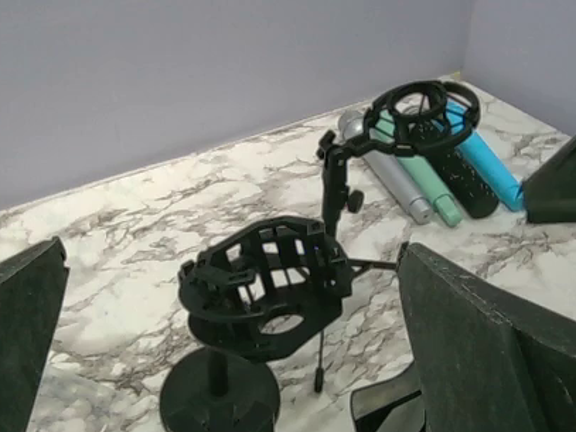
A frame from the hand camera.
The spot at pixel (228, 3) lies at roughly 28.7 inches from the camera.
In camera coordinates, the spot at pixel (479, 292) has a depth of 4.3 inches.
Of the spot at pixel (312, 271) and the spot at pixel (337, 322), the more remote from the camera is the spot at pixel (337, 322).
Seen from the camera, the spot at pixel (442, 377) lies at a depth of 4.8 inches.
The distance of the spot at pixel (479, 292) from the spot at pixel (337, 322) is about 19.4 inches.
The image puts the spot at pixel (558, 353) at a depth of 3.1 inches.
